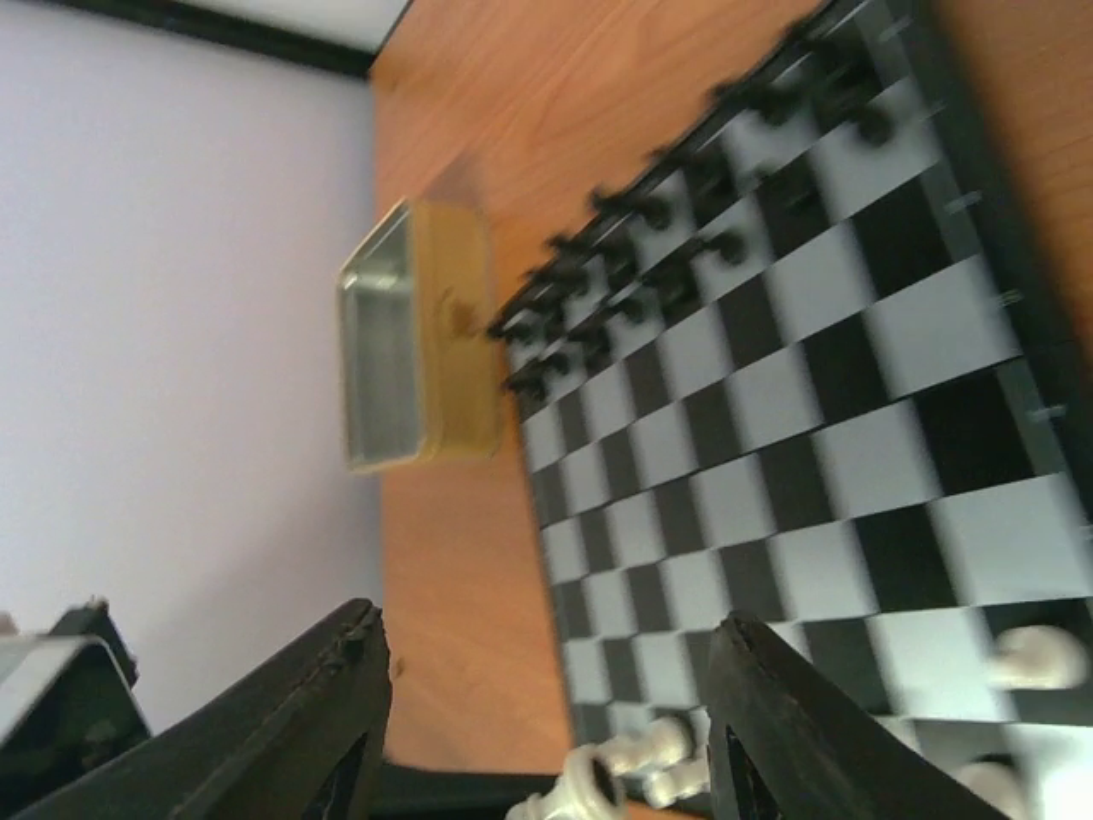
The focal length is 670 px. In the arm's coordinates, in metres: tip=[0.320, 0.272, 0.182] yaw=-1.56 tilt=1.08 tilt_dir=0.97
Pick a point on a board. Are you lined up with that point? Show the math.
Board: at (803, 393)
Where the gripper would land if it went straight down: (1040, 536)
Error right in the picture ≈ -0.073 m
Error up in the picture ≈ 0.043 m
Picture right, in the arm's axes = (cos(yaw), sin(yaw)) = (cos(-1.56), sin(-1.56)) = (0.011, -1.000)
Picture up, in the arm's axes = (-sin(yaw), cos(yaw)) = (1.000, 0.011)
Move = error right × picture right + error up × picture up = -0.073 × (0.011, -1.000) + 0.043 × (1.000, 0.011) = (0.042, 0.073) m
Goal = tip + move = (0.320, 0.272) + (0.042, 0.073) = (0.362, 0.345) m
Length of the move = √(0.042² + 0.073²) = 0.084 m
Lined up (within 0.02 m)? 0.084 ≥ 0.02, so no
